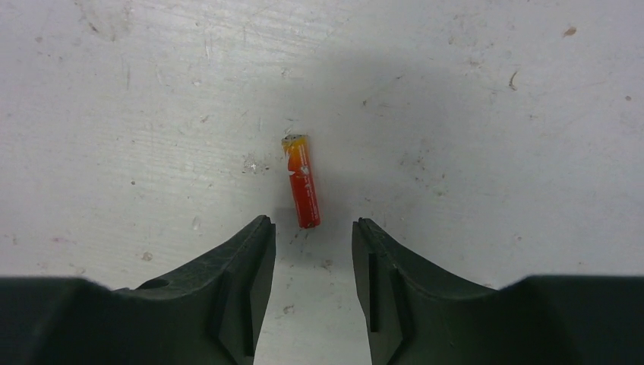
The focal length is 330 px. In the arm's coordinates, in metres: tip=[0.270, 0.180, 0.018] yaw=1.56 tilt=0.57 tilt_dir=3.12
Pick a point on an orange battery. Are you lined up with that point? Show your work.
Orange battery: pixel (301, 185)
Spot straight below the gripper: (312, 219)
Offset right in the picture ≈ -0.004 m
Offset up in the picture ≈ 0.016 m
Picture right, in the arm's axes = (cos(yaw), sin(yaw)) = (cos(1.56), sin(1.56)) = (0.011, 1.000)
Picture up, in the arm's axes = (-sin(yaw), cos(yaw)) = (-1.000, 0.011)
Move = offset right · picture right + offset up · picture up = -0.004 · (0.011, 1.000) + 0.016 · (-1.000, 0.011) = (-0.016, -0.004) m
Goal = tip + move = (0.270, 0.180) + (-0.016, -0.004) = (0.254, 0.176) m
Length of the move = √((-0.016)² + (-0.004)²) = 0.016 m
Lined up (within 0.02 m)? 0.016 < 0.02, so yes
